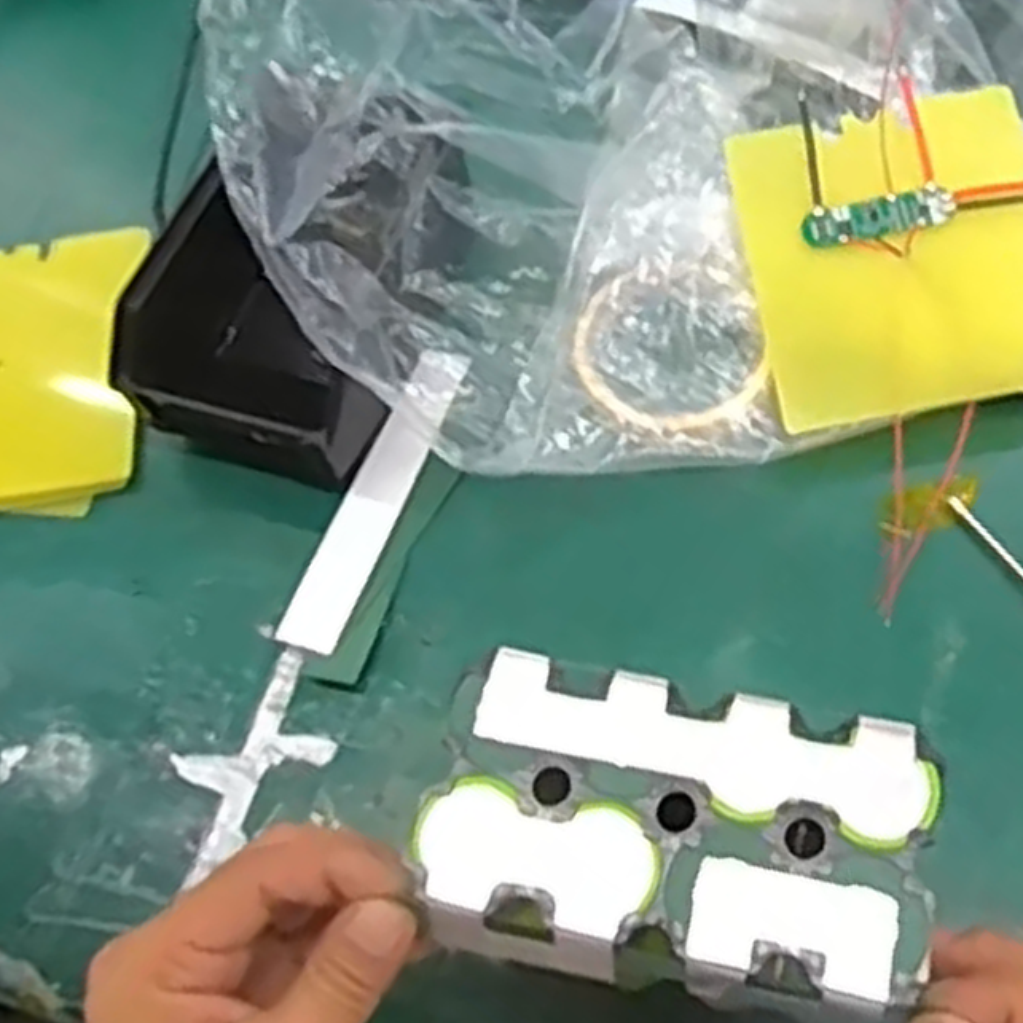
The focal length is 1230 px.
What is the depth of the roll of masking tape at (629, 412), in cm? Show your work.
Edge pixels: (581, 310), (746, 422)
Real size: about 8.5 cm
Apparent size = sqrt((746 - 581)^2 + (422 - 310)^2) = 199 px
Distance = focal length * real size / apparent size = 1230 * 8.5 / 199 = 52.5 cm
